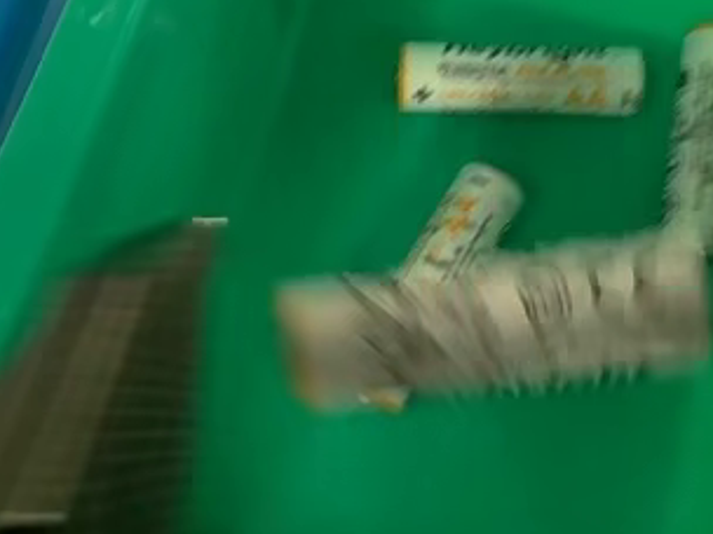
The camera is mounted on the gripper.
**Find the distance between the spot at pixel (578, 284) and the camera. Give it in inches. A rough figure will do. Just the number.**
4

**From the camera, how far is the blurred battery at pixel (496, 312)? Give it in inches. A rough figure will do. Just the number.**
4

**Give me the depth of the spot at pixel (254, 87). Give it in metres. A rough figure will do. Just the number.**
0.19

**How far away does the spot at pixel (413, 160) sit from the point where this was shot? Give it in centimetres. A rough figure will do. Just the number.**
20

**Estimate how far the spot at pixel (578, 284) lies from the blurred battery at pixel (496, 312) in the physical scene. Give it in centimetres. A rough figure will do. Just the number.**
1

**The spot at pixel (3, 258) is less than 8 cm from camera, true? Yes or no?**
No.

